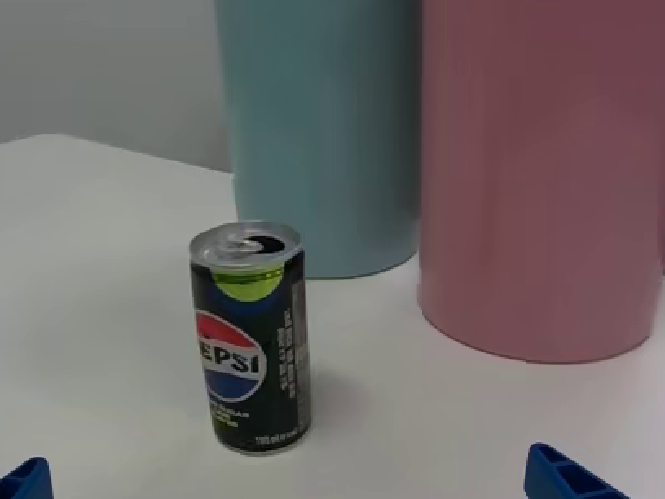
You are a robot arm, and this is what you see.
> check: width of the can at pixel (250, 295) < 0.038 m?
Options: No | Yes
No
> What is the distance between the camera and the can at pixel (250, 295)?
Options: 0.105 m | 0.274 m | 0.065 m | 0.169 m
0.274 m
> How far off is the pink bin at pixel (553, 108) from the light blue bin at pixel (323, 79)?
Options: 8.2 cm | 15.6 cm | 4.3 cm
15.6 cm
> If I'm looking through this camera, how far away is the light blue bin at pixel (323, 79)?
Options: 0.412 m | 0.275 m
0.412 m
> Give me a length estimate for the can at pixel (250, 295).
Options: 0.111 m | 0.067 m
0.111 m
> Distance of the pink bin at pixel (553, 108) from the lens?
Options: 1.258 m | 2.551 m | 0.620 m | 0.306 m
0.306 m
